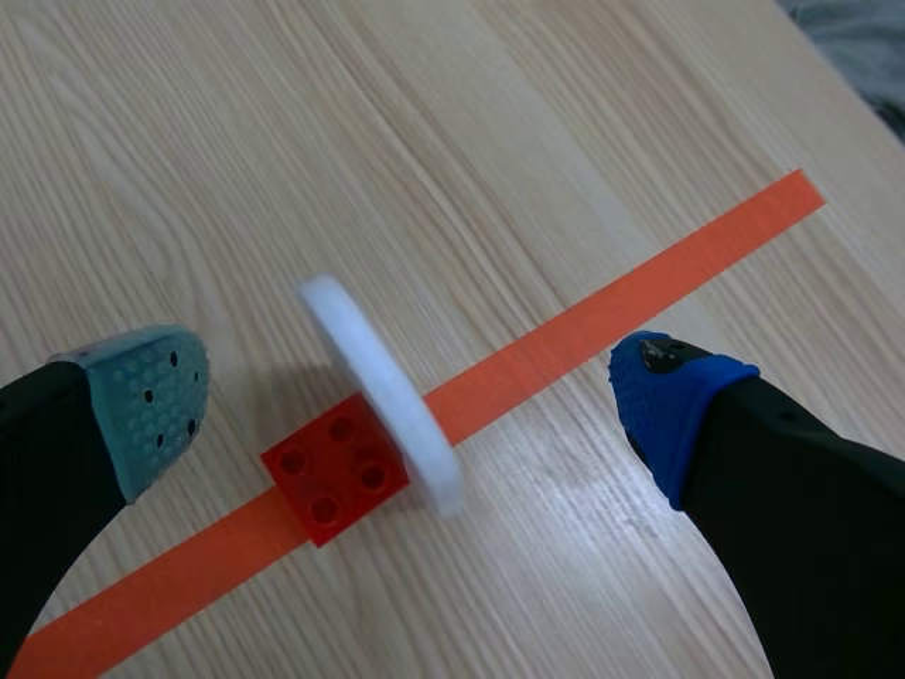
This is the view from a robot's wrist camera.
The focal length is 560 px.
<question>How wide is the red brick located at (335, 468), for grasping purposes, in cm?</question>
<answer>4</answer>
